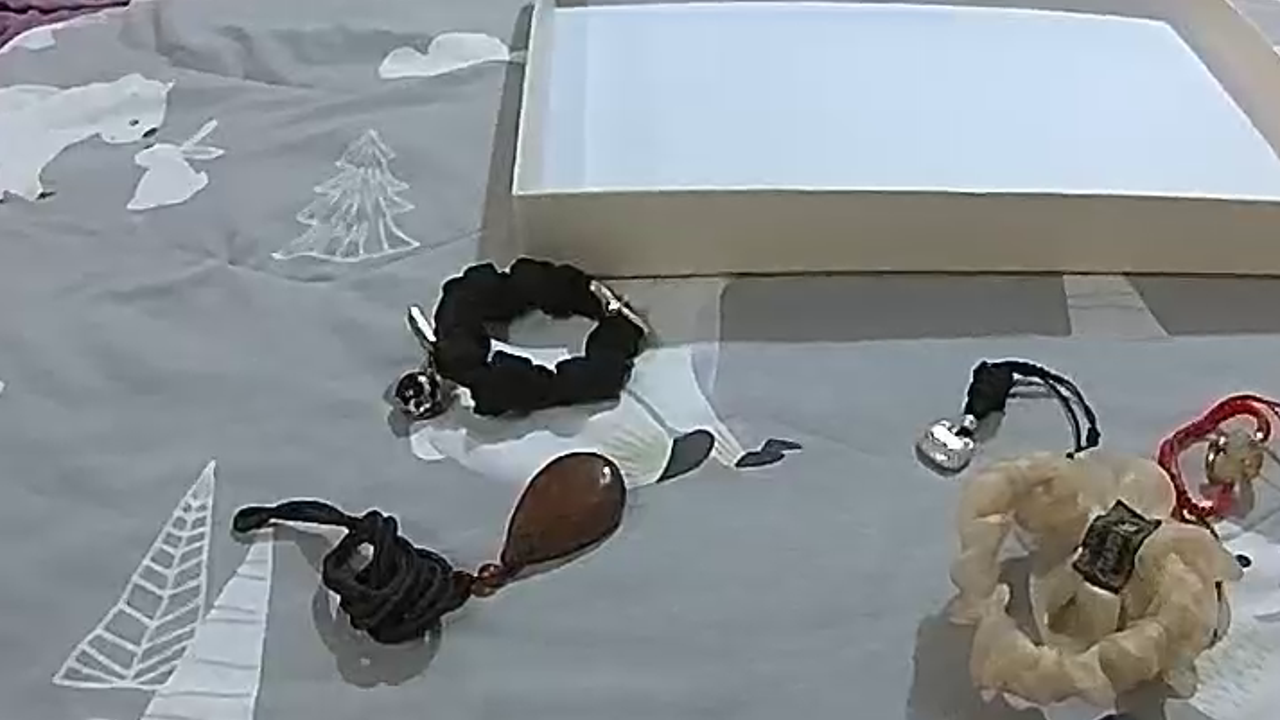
<question>Is it accurate to tell a viewer of this photo that the black scrunchie @ column 478, row 304 sits on the left side of the cream scrunchie @ column 1097, row 643?
A) no B) yes</question>
<answer>B</answer>
<question>From the camera's view, does putting your hand on the right side of the cream scrunchie @ column 1097, row 643 and pushing move the cream scrunchie @ column 1097, row 643 toward the black scrunchie @ column 478, row 304?
A) yes B) no</question>
<answer>A</answer>
